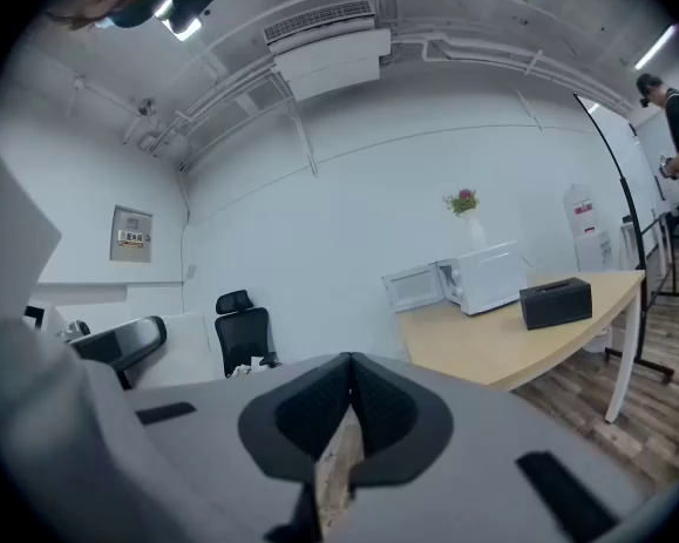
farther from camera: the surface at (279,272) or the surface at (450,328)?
the surface at (279,272)

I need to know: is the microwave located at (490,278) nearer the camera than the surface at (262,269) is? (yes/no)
yes

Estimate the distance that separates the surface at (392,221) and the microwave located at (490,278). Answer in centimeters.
around 91.2cm

